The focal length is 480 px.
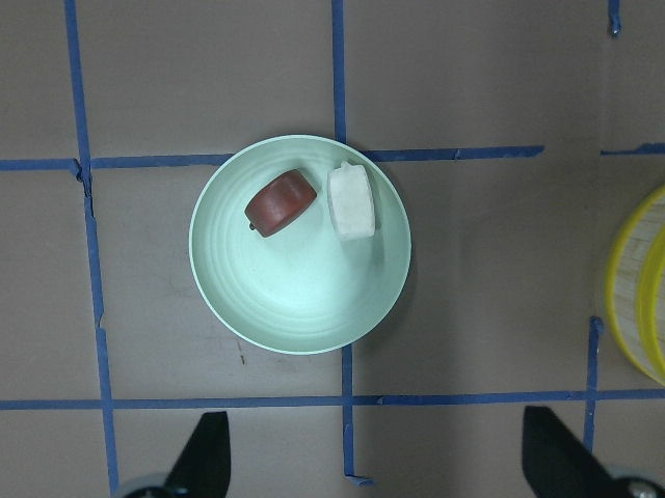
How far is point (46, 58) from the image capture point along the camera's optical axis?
43.5cm

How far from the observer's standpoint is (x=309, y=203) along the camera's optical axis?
420 mm

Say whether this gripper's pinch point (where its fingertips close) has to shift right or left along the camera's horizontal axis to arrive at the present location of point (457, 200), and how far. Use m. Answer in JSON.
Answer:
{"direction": "right", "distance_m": 0.102}

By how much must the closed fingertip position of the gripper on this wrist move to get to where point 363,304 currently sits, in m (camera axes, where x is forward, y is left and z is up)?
(0.294, -0.014, 0.007)

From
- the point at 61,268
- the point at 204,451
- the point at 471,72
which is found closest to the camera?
the point at 204,451

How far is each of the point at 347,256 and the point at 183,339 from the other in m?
0.181

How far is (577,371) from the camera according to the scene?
1.548 feet

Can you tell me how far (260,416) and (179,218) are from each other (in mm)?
212

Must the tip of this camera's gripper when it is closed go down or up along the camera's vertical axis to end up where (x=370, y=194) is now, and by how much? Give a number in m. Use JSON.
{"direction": "up", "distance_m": 0.105}

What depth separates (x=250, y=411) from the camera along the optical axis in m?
0.482

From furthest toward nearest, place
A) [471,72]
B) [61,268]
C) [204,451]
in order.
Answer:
[61,268] > [471,72] > [204,451]

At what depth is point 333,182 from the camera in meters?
0.407

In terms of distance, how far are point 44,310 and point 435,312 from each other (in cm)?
38.1

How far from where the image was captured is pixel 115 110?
441mm

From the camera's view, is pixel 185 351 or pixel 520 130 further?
pixel 185 351

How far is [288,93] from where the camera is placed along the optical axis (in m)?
0.437

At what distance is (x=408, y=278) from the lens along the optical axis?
0.461 m

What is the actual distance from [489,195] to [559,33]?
0.154 meters

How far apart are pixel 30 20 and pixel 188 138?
0.174 metres

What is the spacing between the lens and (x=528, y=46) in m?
0.429

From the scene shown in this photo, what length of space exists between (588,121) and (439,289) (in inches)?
8.04

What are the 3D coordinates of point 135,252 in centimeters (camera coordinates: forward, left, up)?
(46.0, 19.0, -0.2)

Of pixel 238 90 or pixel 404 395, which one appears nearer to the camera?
pixel 238 90

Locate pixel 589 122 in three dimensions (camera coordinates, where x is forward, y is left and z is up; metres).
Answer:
(0.437, -0.231, 0.117)

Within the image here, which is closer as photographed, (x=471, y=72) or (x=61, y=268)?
(x=471, y=72)

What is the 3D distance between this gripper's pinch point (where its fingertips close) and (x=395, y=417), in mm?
343

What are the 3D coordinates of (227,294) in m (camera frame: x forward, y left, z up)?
(0.450, 0.101, -0.040)
